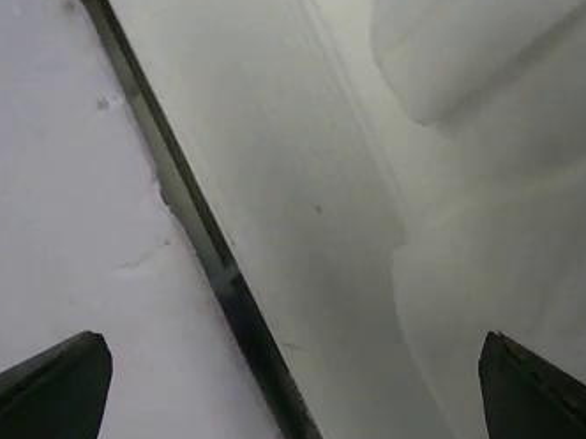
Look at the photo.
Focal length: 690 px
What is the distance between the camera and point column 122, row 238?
22.8 cm

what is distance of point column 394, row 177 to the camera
16.8 cm

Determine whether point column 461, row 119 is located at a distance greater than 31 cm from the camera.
no

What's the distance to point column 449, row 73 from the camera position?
15.2 cm

